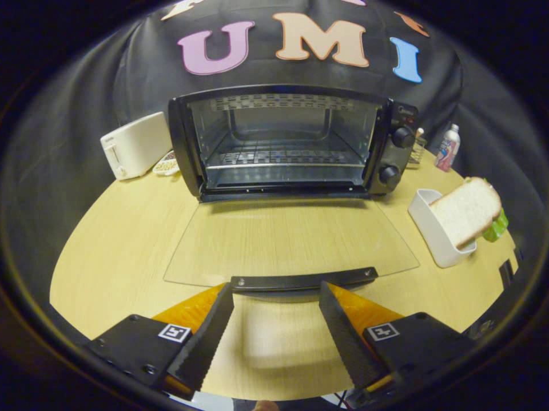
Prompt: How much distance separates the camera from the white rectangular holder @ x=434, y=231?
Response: Around 199 mm.

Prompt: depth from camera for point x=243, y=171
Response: It's 299 mm away.

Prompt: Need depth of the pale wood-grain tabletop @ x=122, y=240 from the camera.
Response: Approximately 253 mm.

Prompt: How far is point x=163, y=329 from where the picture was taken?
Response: Approximately 58 mm.

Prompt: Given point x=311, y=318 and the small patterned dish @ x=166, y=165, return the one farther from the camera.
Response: Looks like the small patterned dish @ x=166, y=165.

